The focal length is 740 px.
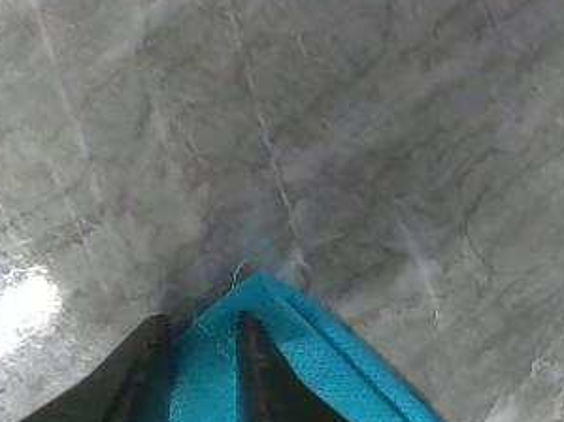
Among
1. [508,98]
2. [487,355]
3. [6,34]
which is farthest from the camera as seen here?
[487,355]

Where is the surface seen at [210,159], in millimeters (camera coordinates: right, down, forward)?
(-13, -9, 137)

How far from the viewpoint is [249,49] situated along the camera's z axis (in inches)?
5.14

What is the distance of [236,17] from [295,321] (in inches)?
2.42

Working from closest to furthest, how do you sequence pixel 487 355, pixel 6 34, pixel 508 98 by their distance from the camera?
pixel 6 34 < pixel 508 98 < pixel 487 355

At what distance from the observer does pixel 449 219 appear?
0.151m

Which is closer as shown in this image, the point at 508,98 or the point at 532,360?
the point at 508,98

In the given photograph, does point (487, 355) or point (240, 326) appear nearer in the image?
point (240, 326)

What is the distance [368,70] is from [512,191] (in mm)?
40

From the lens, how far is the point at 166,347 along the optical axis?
14.2 centimetres

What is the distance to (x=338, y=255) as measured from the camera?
0.493ft

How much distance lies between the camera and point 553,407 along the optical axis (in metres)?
0.177

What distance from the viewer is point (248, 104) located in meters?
0.135

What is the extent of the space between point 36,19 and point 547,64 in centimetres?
9.2

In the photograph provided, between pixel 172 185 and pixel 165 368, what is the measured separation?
3.5 centimetres

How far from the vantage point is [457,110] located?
142mm

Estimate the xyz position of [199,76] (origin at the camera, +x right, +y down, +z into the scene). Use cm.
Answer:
(-1.5, -2.4, 13.1)

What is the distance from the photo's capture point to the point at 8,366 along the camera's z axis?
0.487ft

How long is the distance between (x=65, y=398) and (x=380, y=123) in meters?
0.076

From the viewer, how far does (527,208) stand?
153 mm

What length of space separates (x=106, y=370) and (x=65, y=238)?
0.125 ft

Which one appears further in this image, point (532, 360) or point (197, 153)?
point (532, 360)

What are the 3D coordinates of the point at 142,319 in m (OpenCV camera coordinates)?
(-0.029, 0.022, 0.149)
